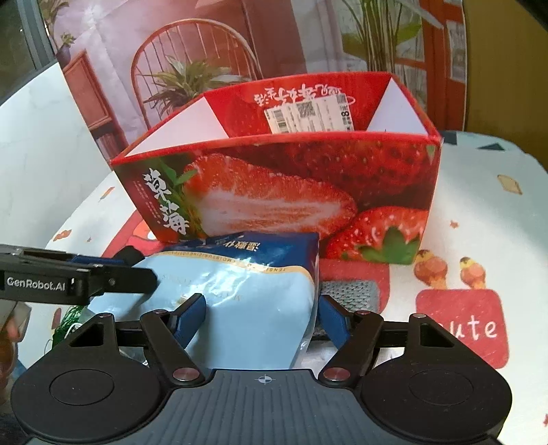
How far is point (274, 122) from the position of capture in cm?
39.3

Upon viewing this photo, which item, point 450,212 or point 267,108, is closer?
point 450,212

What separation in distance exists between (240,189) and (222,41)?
0.541m

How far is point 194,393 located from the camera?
5.0cm

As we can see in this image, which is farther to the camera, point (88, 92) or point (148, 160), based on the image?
point (88, 92)

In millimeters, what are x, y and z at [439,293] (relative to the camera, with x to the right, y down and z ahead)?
(161, 50, 192)

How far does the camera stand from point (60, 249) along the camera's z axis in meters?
0.409

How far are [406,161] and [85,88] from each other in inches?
41.23

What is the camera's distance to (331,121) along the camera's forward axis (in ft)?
1.182

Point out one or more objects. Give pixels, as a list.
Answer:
- blue packet [253,308]

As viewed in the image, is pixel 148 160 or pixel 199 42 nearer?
pixel 148 160

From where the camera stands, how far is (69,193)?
0.986m

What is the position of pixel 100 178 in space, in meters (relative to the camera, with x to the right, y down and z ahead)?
(-0.791, -0.293, 1.035)

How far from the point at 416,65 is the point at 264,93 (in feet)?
1.273

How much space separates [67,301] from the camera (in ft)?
0.416

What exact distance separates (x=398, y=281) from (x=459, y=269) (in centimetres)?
7.1

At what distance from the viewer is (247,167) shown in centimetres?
19.6

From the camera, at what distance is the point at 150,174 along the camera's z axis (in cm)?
23.7
